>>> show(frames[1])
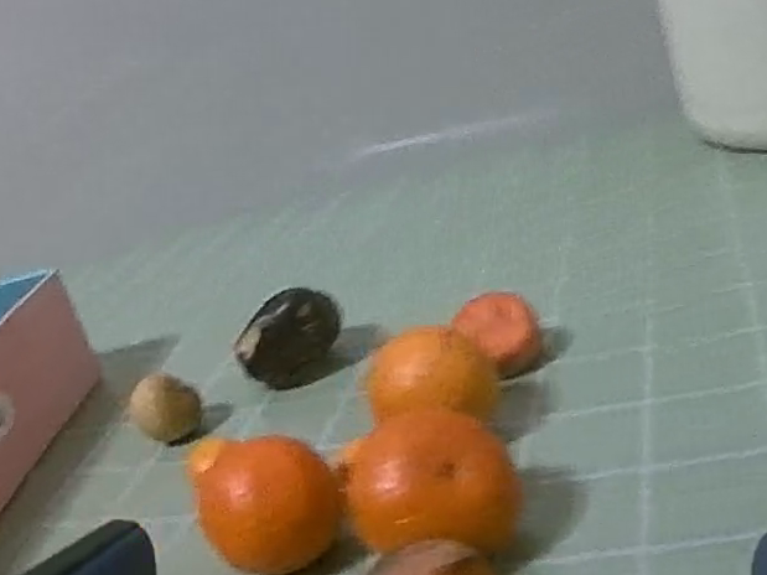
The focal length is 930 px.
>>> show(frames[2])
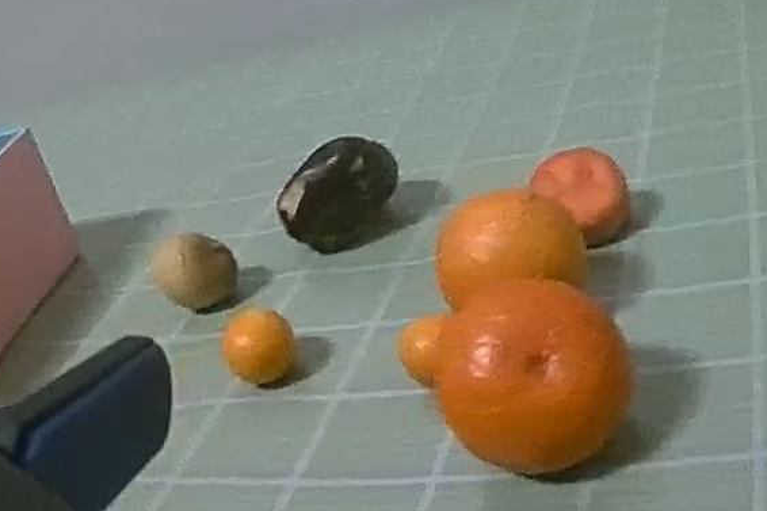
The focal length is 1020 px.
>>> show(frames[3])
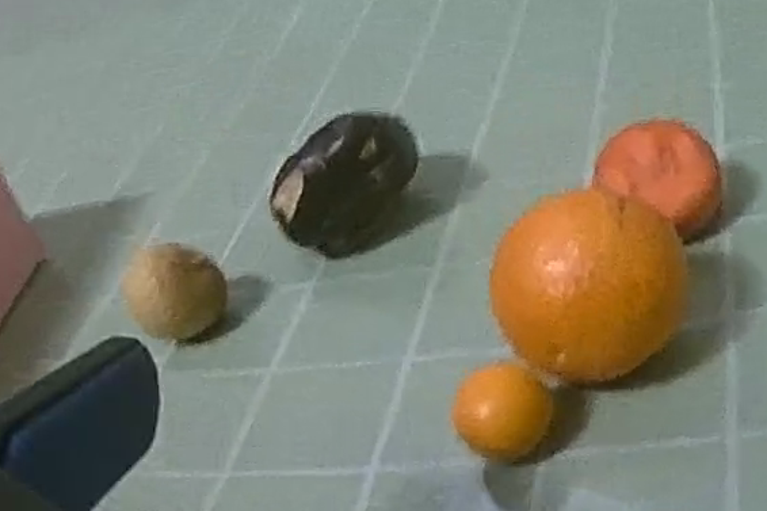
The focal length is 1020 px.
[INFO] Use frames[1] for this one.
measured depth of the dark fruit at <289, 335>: 35 cm
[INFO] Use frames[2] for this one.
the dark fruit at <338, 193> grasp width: 3 cm
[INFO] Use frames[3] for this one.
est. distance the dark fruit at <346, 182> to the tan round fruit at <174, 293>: 5 cm
